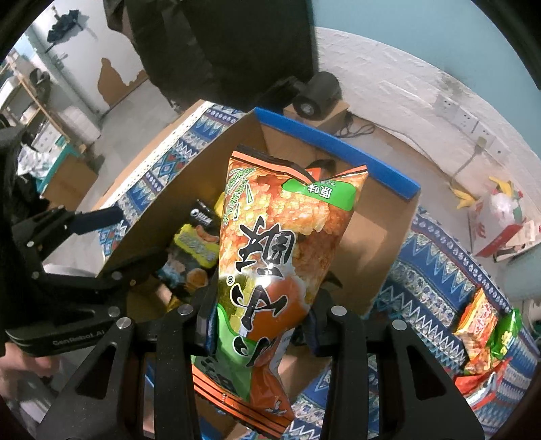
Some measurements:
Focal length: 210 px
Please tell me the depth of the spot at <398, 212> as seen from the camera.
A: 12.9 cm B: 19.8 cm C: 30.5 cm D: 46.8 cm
B

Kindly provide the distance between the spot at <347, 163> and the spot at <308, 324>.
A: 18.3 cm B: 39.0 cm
A

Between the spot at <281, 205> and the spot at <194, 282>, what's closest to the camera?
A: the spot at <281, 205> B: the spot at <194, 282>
A

